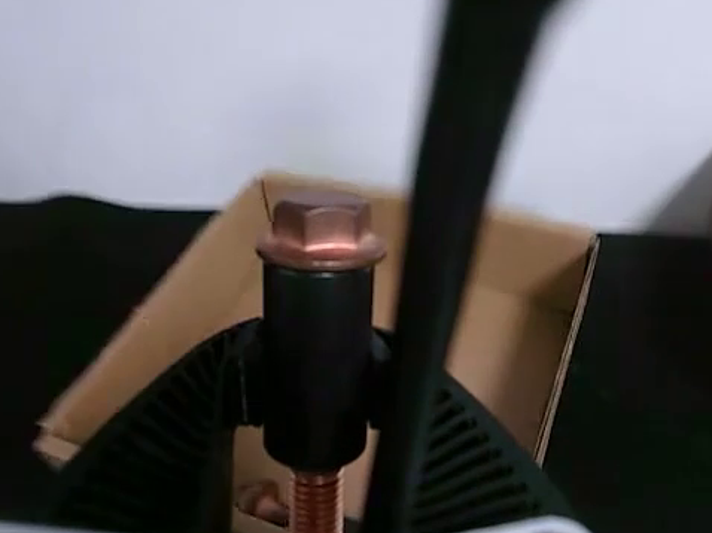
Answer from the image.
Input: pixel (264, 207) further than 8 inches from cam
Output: yep
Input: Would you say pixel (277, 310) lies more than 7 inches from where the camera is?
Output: nope
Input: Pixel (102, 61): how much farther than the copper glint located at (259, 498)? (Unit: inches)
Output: around 3.0 inches
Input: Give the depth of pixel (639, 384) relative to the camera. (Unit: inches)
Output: around 10.7 inches
